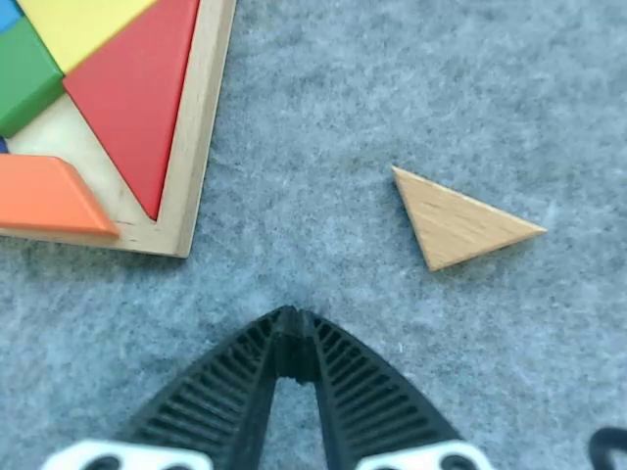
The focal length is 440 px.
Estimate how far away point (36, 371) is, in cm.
15.0
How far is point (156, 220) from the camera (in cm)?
15.1
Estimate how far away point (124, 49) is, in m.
0.161
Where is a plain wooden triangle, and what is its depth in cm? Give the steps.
Position in the image: (459, 220)
Edges: (440, 268), (470, 197)
Size in the image = √((470 - 440)² + (268 - 197)²) = 77 px
Real size ≈ 2.2 cm
Distance from the camera = focal length · real size / size in the image = 440 · 2.2 / 77 = 12.6 cm
